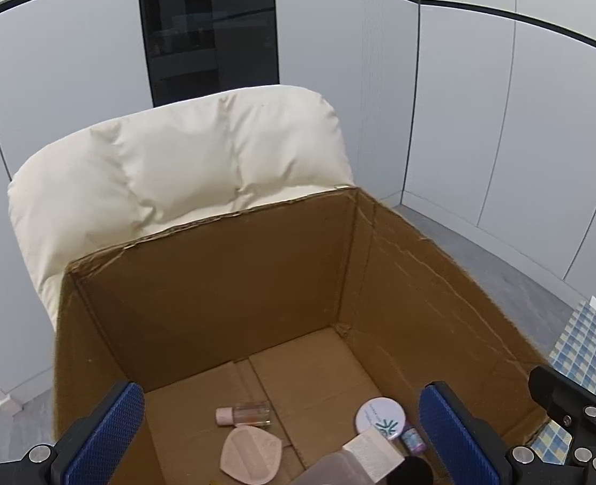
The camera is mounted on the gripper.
Range to the point at [213, 189], in centimetres?
Answer:
47.2 cm.
What is the distance between the point at [476, 399] and the point at [213, 189], measured point to point, in centimetres?
Answer:
42.7 cm.
Check whether the point at [476, 399] lies at a greater depth than the point at [156, 307].
Answer:
Nope.
